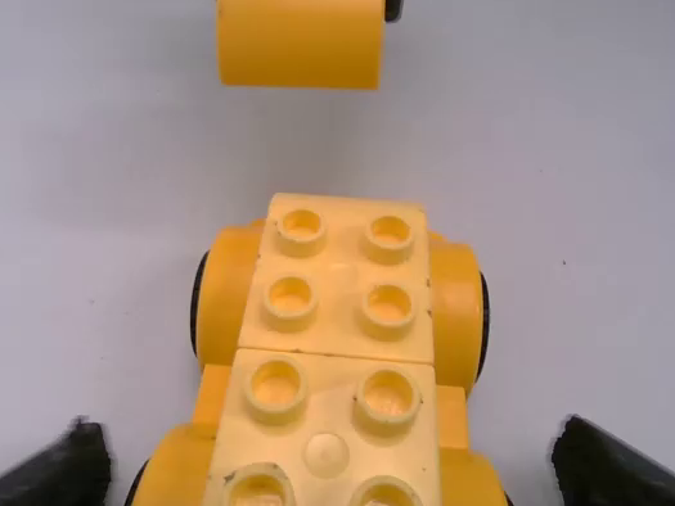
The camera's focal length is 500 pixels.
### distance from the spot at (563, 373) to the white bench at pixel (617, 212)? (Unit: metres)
0.065 m.

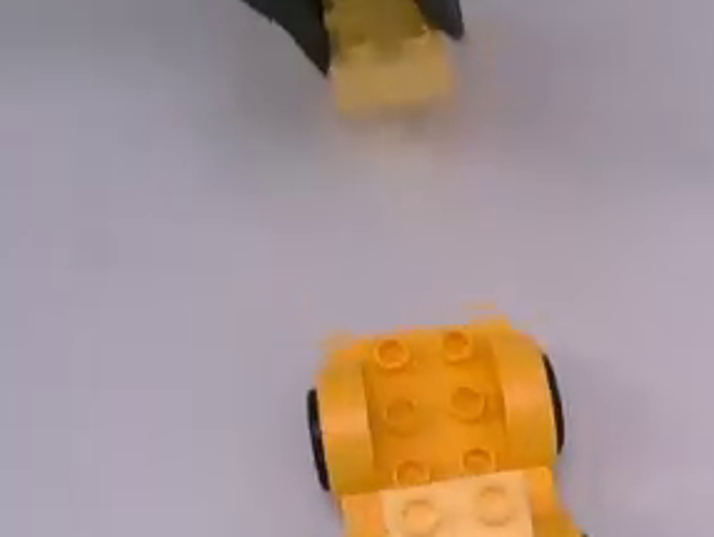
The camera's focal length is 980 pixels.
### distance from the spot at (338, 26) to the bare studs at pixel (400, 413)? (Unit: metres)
0.118 m.

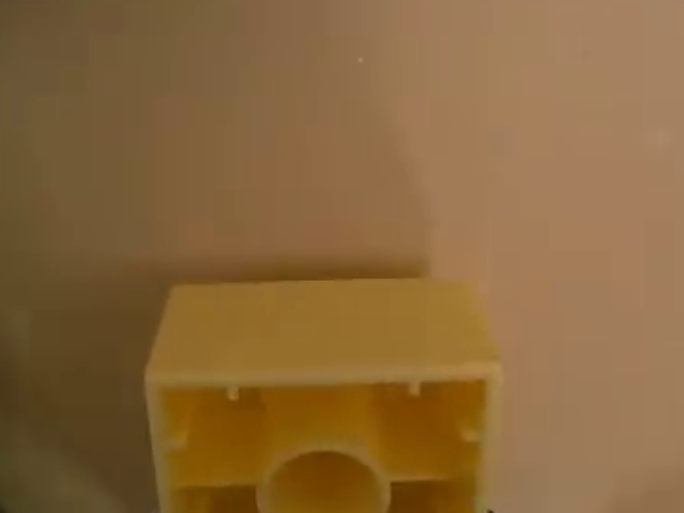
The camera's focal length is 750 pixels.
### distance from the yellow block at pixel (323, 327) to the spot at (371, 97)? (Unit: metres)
0.026 m.

